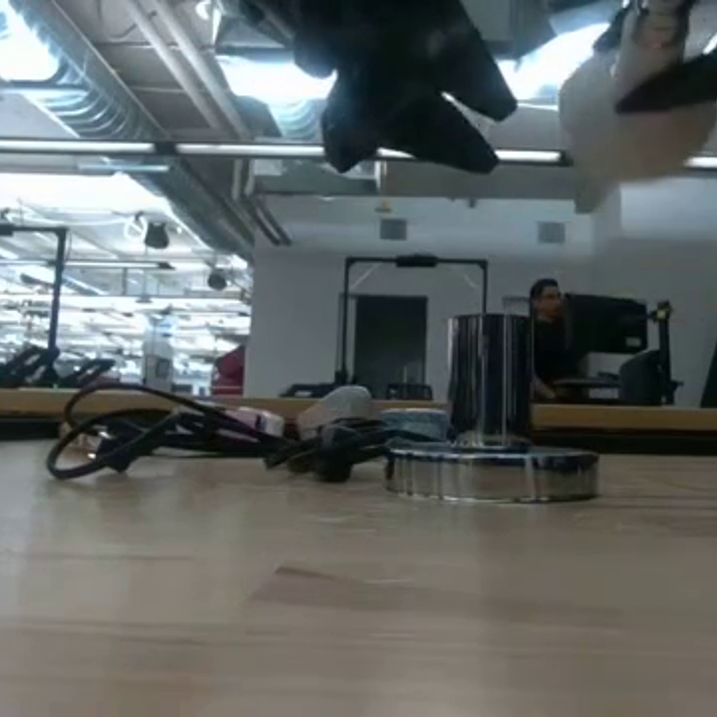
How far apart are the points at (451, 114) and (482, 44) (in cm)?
5.0
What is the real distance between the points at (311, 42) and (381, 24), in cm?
5.8
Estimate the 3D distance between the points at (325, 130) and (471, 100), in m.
0.106
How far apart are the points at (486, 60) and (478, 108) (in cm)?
1.9
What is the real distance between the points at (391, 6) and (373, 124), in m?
0.064
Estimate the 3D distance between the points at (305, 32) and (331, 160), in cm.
8.2
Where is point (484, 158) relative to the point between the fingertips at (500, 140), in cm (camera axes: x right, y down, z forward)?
-0.5, 0.3, 1.7
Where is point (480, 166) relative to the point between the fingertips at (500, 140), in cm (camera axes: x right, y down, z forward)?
-0.7, 0.7, 1.6
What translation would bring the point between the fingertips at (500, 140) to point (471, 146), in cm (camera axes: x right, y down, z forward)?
-1.2, -0.3, 1.8
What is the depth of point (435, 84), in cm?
26.7
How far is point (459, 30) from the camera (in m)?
0.265
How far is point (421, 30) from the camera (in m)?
0.263
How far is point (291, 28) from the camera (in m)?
0.300
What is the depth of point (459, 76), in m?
0.263
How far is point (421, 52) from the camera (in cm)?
25.8
